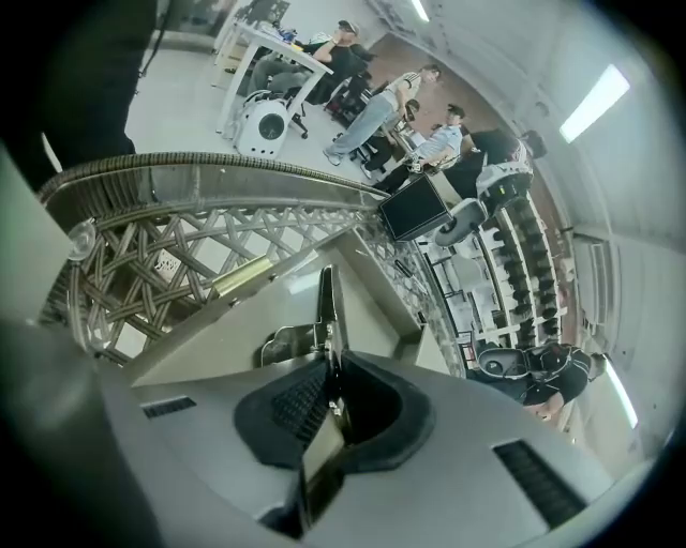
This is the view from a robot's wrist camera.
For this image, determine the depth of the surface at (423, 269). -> 373 millimetres
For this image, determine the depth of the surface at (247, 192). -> 149 millimetres
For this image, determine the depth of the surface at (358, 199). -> 303 millimetres
